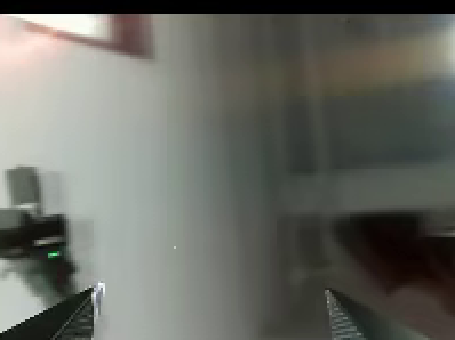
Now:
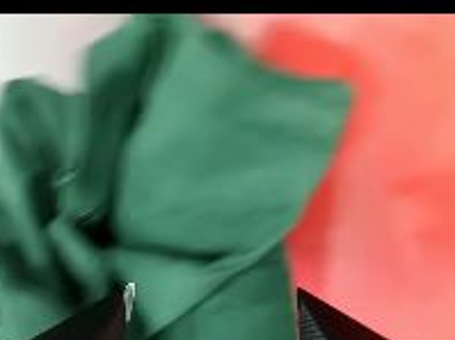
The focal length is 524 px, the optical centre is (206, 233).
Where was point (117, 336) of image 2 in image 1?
on the gripper
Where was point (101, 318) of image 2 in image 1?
on the gripper
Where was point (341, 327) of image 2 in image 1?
on the gripper
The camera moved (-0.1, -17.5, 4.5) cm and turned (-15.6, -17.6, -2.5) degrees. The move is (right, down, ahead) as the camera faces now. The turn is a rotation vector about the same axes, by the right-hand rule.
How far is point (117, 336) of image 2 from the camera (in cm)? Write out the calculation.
Match in image 1: it moves with the camera, so can't triangulate
Estimated depth ~ 18.2 cm
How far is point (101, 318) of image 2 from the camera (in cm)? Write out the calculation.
Match in image 1: it moves with the camera, so can't triangulate
Estimated depth ~ 16.9 cm
